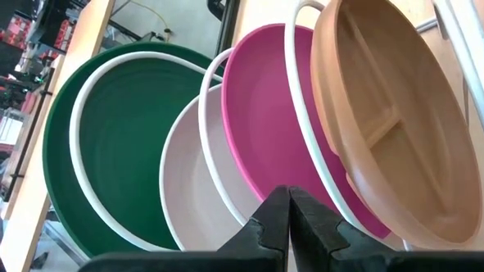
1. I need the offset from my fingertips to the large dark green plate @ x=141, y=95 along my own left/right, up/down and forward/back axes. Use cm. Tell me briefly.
You'd move 11.9cm left, 2.1cm up and 13.9cm forward.
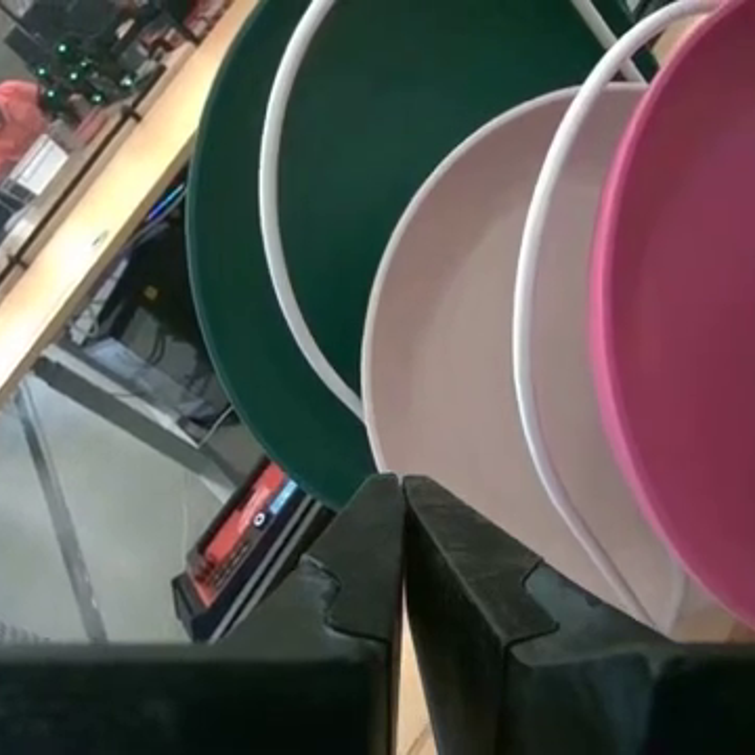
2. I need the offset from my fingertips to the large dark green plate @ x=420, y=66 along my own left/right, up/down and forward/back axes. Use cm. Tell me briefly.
You'd move 1.8cm right, 8.0cm up and 16.7cm forward.
